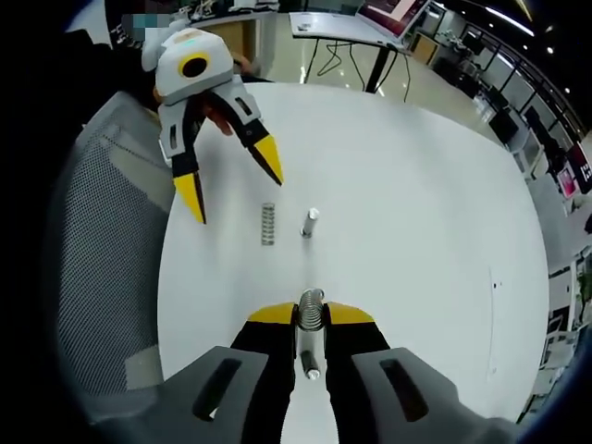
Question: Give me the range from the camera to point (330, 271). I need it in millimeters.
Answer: 231 mm.

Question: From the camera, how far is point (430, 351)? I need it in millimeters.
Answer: 190 mm.

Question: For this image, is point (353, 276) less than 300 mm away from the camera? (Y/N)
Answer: Y.

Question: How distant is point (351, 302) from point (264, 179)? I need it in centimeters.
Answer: 20.2 cm.

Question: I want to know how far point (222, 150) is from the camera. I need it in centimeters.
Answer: 29.0 cm.

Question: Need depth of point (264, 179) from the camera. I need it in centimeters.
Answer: 27.3 cm.

